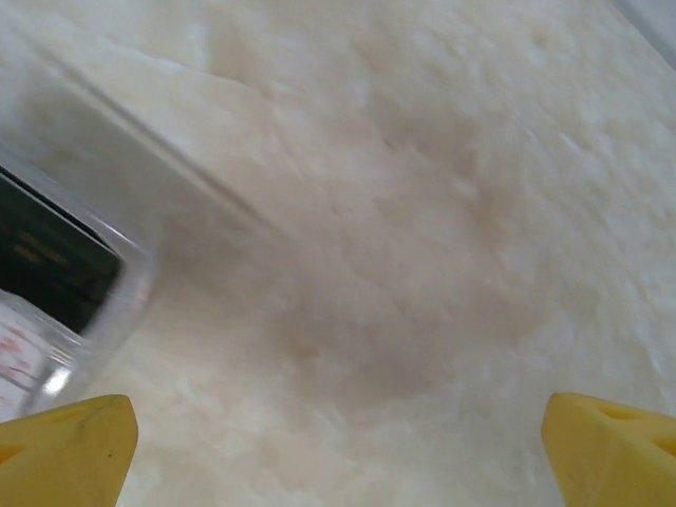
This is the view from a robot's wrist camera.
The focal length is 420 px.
What distance separates point <367, 391> from the camera? -> 20.3cm.
Between point <224, 77> and point <131, 319>, which is at greater depth? -> Point <224, 77>.
Does the camera see point <505, 258> from a shorter distance than point <425, 485>? (yes/no) -> No.
